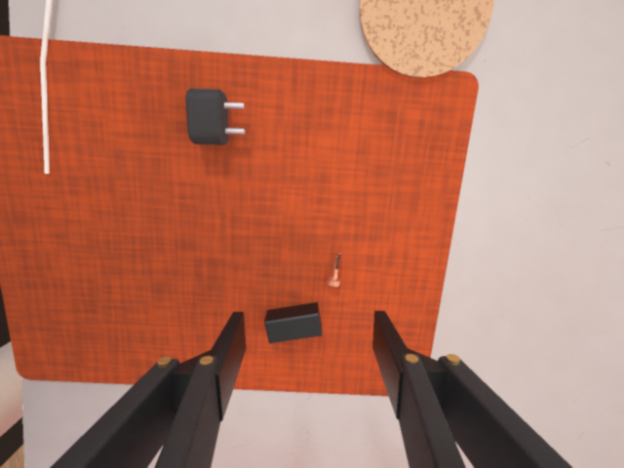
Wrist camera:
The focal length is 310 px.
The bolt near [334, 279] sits 11 inches from the camera.
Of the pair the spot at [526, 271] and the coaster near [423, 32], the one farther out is the spot at [526, 271].
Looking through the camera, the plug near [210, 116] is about 9 inches away.
